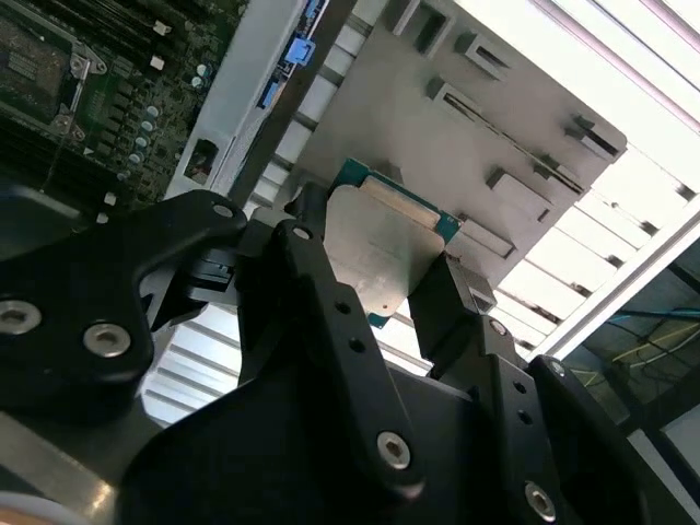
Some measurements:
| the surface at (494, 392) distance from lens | 8.8cm |
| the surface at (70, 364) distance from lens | 5.6cm |
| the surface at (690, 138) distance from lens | 34.6cm |
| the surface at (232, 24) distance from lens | 29.5cm |
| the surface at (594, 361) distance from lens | 147.2cm |
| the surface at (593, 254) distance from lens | 39.8cm |
